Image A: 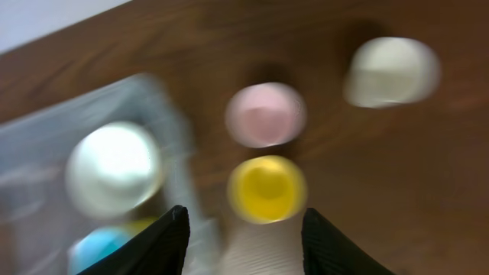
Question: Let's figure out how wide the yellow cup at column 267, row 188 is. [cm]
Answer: approximately 7.5 cm

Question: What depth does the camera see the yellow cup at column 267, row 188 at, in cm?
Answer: approximately 31.6 cm

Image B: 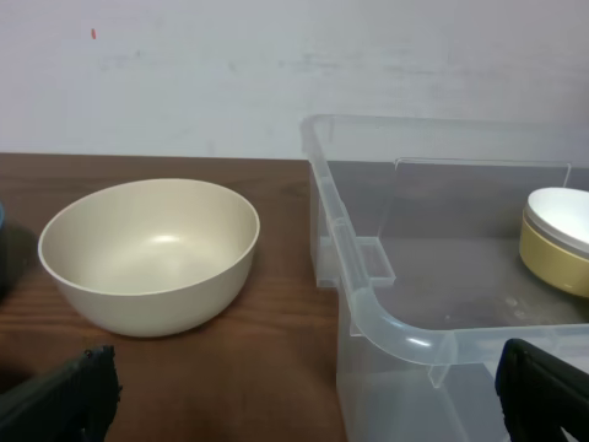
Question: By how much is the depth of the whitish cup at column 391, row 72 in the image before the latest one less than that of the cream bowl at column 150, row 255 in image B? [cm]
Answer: 5.4 cm

